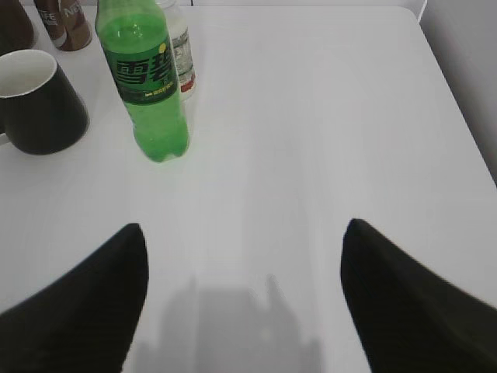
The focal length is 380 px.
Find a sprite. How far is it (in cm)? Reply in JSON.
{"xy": [130, 26], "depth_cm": 30.2}
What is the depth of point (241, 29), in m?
0.571
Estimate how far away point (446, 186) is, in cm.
39.7
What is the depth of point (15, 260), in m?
0.357
